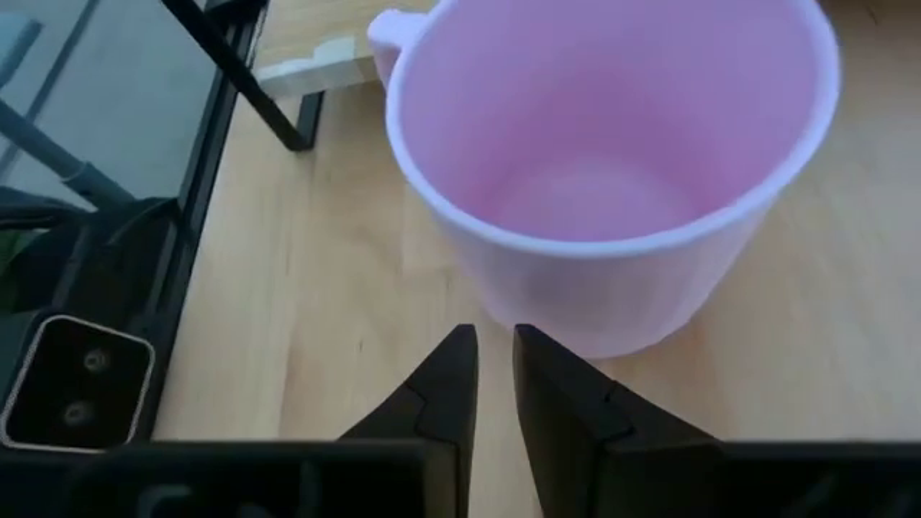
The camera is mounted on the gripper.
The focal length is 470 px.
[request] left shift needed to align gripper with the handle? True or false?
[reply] True.
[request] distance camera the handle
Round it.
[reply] Around 14 centimetres.
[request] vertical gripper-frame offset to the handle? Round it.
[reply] 7 centimetres up.
